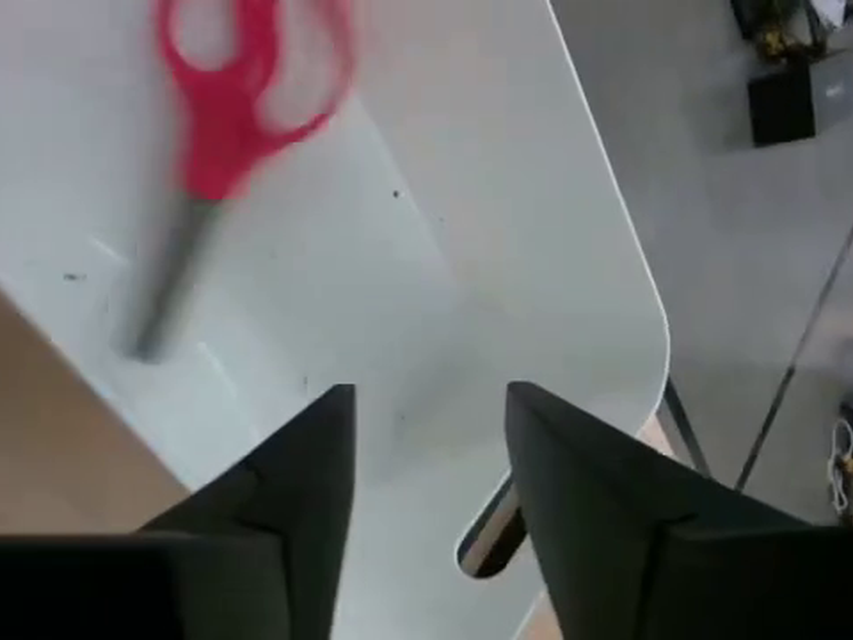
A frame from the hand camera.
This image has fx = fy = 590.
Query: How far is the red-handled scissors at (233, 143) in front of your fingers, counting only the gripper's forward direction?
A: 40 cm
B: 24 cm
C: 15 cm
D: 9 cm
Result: D
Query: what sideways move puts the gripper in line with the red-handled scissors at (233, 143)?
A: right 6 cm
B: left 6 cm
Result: B
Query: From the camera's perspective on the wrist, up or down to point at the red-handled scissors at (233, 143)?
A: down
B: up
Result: B
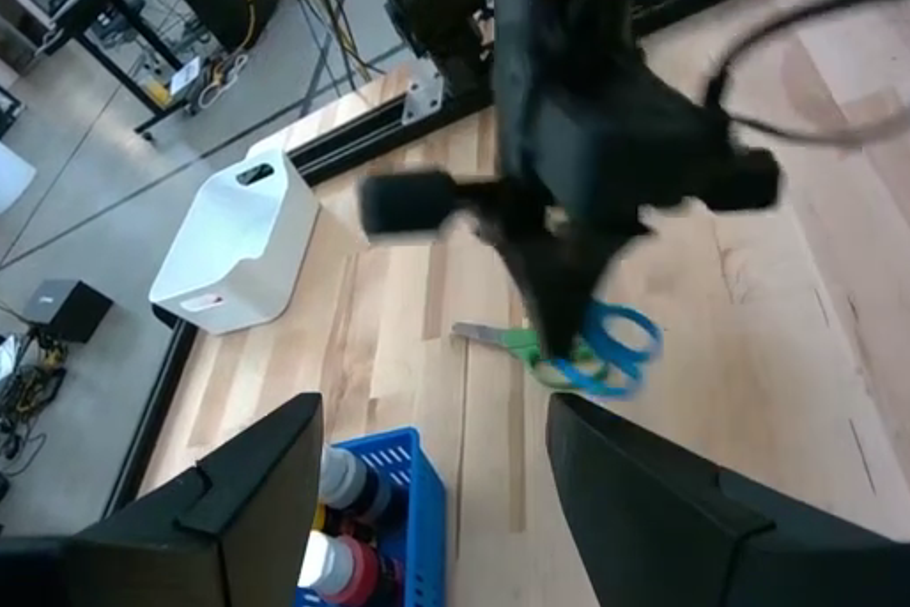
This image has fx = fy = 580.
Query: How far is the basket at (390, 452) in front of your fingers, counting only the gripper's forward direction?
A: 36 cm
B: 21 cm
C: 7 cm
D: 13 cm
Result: B
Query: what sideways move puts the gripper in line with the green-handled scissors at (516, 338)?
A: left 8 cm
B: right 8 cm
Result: B
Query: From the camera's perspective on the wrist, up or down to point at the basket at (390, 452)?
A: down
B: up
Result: A
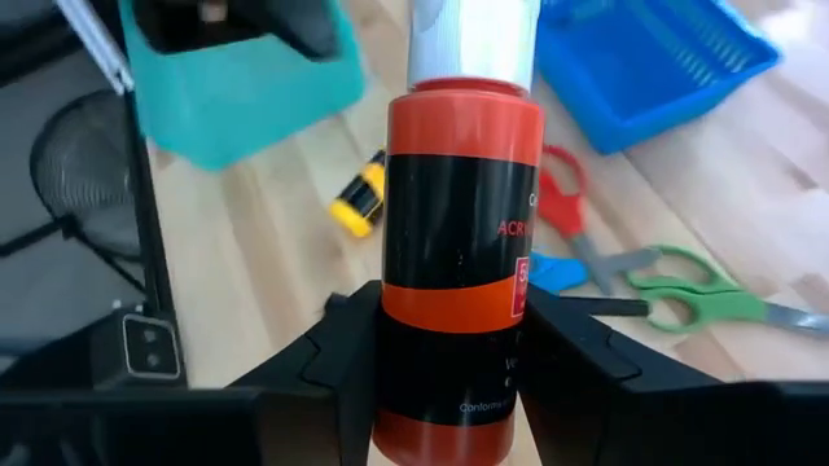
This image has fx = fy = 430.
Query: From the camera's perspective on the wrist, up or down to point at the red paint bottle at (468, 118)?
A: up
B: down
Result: A
